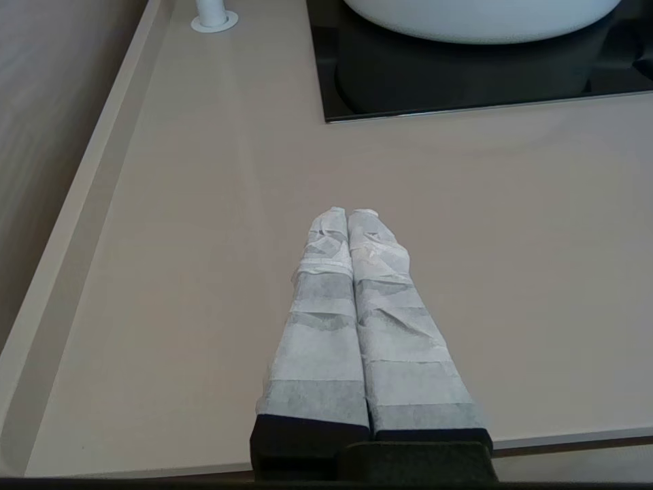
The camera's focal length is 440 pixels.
The spot at pixel 599,407 or the spot at pixel 312,83: which one is nearer the camera? Answer: spot at pixel 599,407
Depth reading at the spot at pixel 94,427, in mm? Answer: 234
Which one is deeper in the image, the spot at pixel 251,134 or the spot at pixel 443,278? Answer: spot at pixel 251,134
What's the z-distance of the spot at pixel 503,105 from the camera, in mm? Answer: 392
what is distance between the spot at pixel 443,278 and the spot at pixel 312,83
Measure in mm. Answer: 246
Determine whether the spot at pixel 175,152 is located at a distance greater than 620 mm from the camera. True or false? Answer: false
